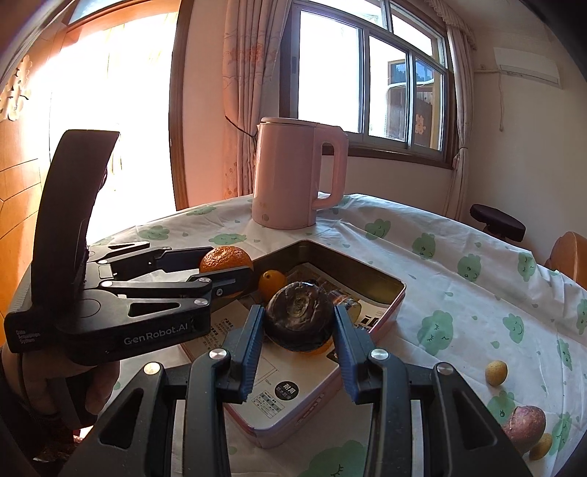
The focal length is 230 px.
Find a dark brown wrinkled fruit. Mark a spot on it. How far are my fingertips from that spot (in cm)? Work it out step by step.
Where the fingertips would meet: at (297, 314), depth ≈ 12.9 cm
Dark brown wrinkled fruit: at (298, 321), depth ≈ 10.4 cm
Forward = object depth - fingertip depth = 10.4 - 12.9 = -2.5 cm
Right of the fingertips ≈ 0.0 cm
Down from the fingertips ≈ -0.4 cm
Distance = √(forward² + right² + down²) = √((-2.5)² + 0.0² + (-0.4)²) = 2.5 cm
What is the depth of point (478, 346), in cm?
17.4
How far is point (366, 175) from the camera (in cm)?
138.5
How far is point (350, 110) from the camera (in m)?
1.227
